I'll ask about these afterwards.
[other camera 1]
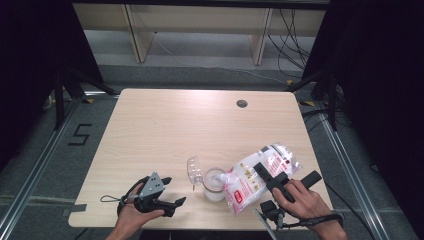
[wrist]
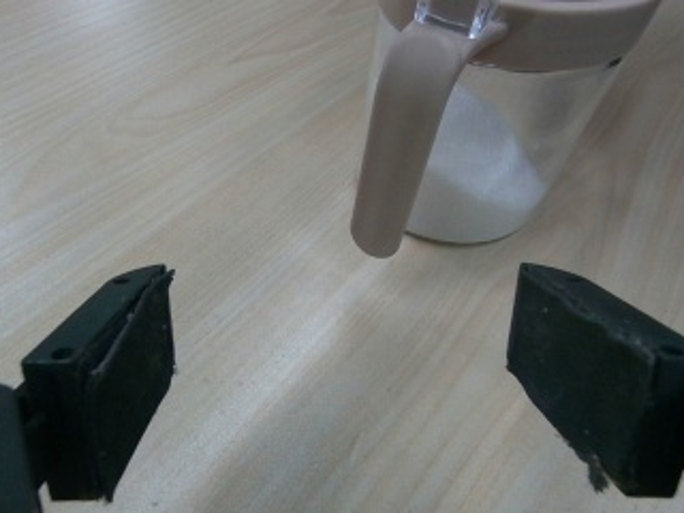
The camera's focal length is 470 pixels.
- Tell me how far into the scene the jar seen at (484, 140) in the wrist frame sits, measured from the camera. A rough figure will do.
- About 15 centimeters.
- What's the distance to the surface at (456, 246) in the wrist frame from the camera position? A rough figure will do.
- About 19 centimeters.
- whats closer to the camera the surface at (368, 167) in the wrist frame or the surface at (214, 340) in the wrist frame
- The surface at (368, 167) in the wrist frame.
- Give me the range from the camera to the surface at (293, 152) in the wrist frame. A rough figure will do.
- About 22 centimeters.
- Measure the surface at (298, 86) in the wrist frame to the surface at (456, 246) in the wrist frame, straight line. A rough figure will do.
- About 13 centimeters.
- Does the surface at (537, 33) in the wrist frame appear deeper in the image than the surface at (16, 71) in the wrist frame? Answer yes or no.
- No.
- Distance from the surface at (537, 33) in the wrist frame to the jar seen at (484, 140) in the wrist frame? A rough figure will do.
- About 4 centimeters.
